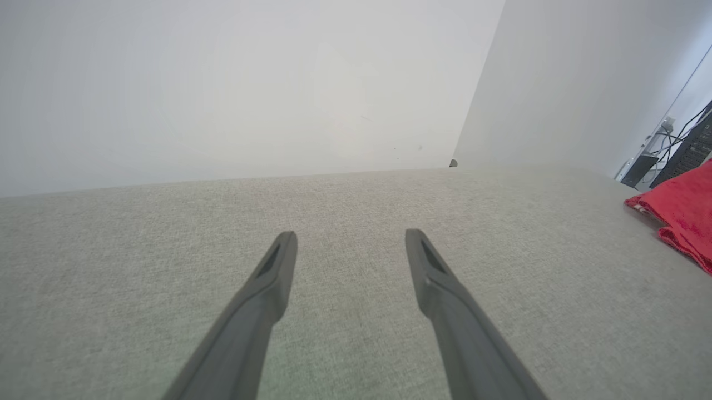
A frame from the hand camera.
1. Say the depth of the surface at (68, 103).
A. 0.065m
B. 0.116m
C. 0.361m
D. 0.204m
C.
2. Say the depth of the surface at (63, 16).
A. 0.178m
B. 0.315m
B.
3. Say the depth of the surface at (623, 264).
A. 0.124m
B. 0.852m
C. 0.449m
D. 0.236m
D.
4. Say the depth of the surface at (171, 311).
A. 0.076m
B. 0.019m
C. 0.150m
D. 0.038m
C.
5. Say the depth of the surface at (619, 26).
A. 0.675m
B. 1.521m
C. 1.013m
A.
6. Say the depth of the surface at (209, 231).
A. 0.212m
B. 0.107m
A.
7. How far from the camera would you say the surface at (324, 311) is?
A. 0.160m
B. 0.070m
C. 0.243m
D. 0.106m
A.
